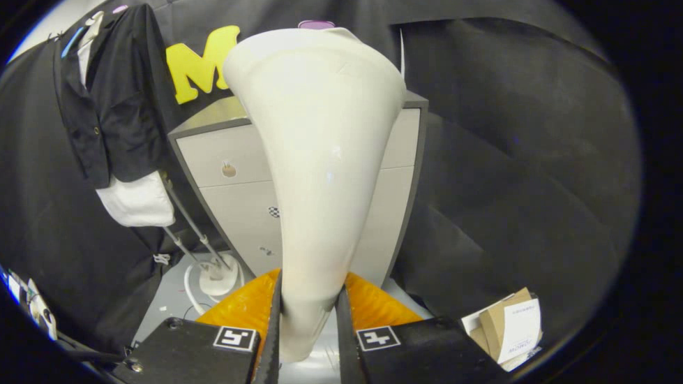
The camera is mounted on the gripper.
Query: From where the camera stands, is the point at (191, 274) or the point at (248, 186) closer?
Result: The point at (248, 186).
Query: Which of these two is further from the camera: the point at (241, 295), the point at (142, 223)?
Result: The point at (142, 223).
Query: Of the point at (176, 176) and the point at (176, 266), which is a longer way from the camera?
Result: The point at (176, 266).
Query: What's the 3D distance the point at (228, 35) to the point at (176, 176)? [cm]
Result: Roughly 64.3 cm.
